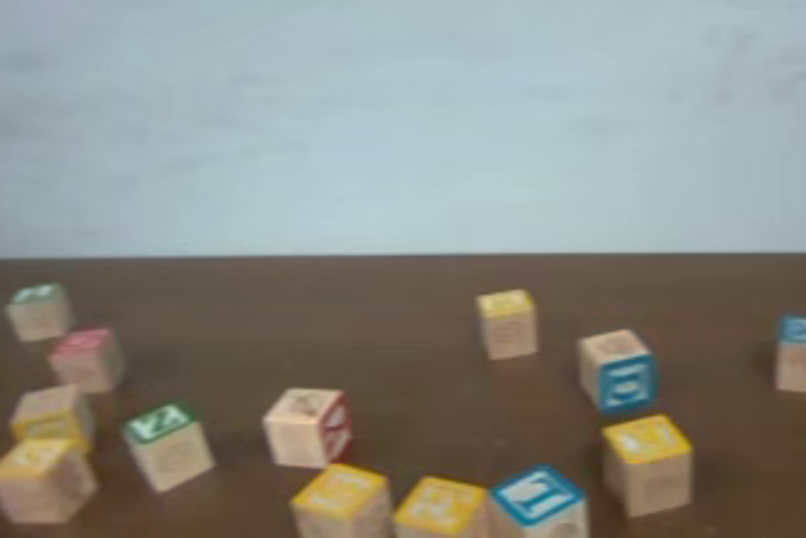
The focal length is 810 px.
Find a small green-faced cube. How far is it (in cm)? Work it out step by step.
Position in the image: (167, 440)
Endpoints: (153, 412), (186, 479)
Size in the image = sqrt((186 - 153)^2 + (479 - 412)^2) = 75 px
Actual size: about 3.9 cm
Distance = focal length * actual size / size in the image = 810 * 3.9 / 75 = 42.1 cm
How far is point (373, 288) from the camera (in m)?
0.618
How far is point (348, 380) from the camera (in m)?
0.502
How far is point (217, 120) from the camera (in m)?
0.645
